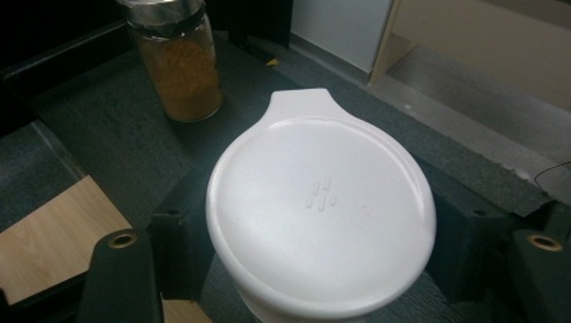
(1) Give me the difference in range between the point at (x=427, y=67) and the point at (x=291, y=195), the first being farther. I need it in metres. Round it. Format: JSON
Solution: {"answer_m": 2.1}
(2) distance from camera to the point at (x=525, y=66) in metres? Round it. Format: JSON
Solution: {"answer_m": 1.3}
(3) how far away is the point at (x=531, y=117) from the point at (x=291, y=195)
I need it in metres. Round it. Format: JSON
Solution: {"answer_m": 2.4}
